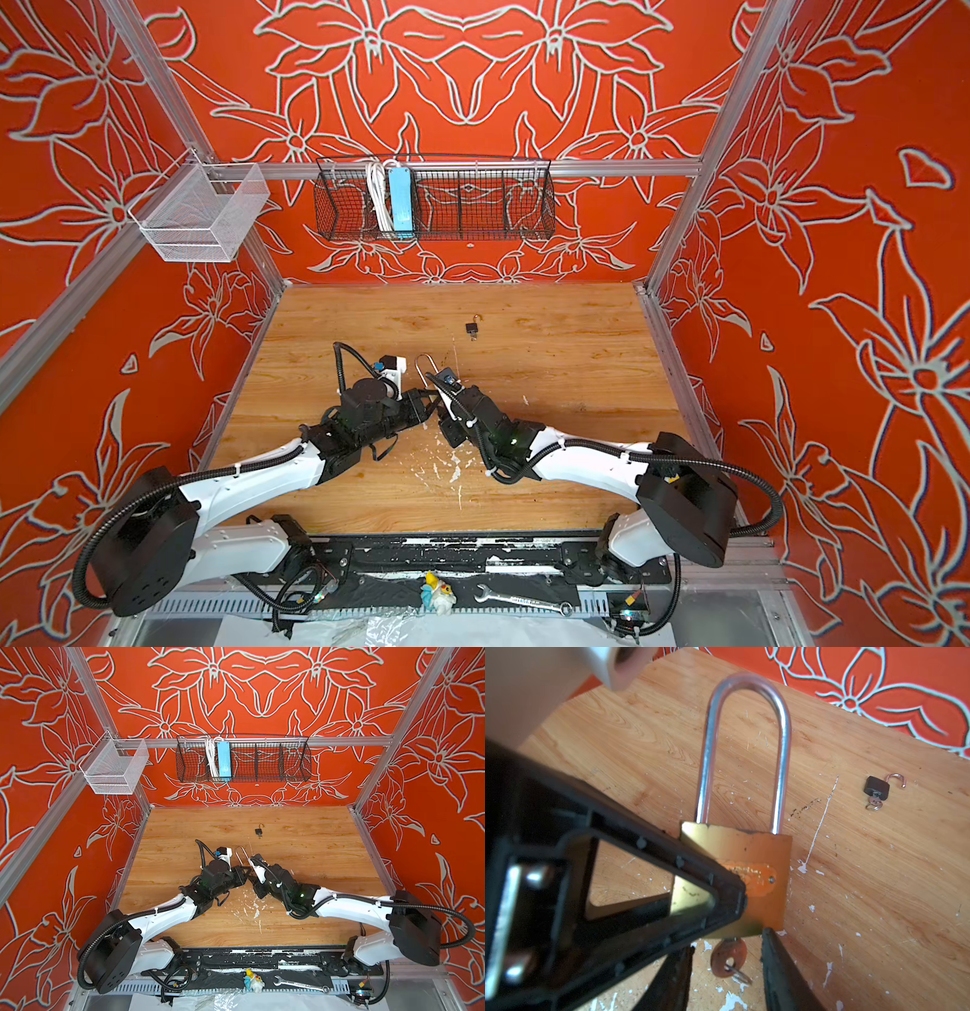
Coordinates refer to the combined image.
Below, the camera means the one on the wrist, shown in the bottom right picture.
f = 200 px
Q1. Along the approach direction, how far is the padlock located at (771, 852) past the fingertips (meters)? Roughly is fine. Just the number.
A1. 0.02

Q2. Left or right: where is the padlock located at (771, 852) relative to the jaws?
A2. right

